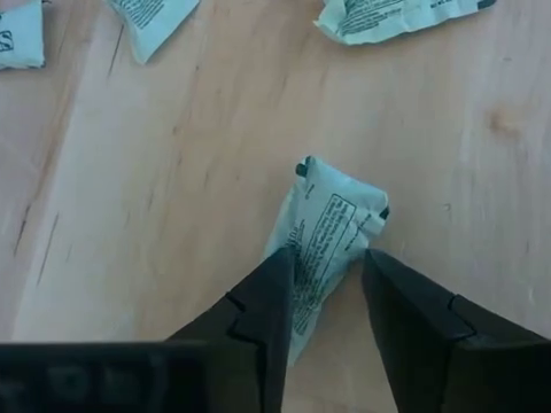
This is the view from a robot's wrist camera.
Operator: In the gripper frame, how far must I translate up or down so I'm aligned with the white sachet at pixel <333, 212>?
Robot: Shift 1.6 cm up to line up.
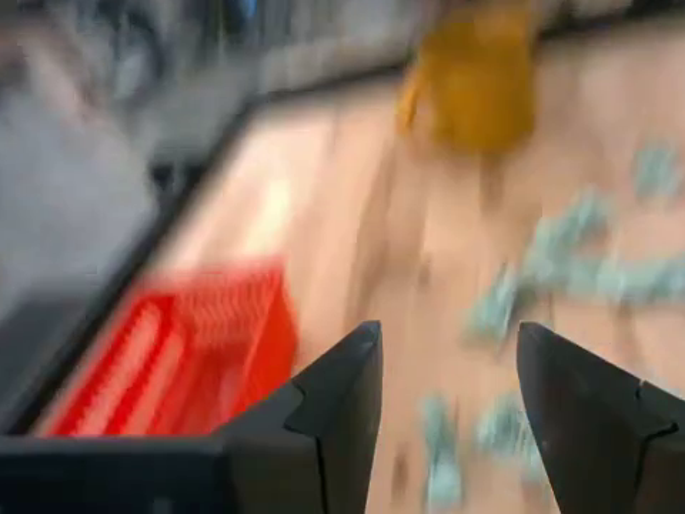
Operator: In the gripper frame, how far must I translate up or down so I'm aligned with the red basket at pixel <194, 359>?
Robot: Shift 12.0 cm down to line up.
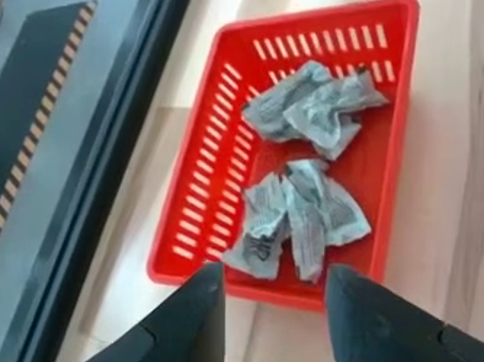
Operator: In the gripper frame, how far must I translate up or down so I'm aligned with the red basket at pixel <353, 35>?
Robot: Shift 5.3 cm up to line up.
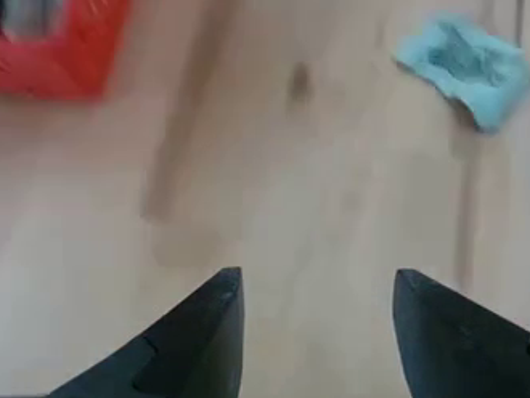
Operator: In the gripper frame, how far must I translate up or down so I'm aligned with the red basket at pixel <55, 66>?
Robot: Shift 3.9 cm up to line up.
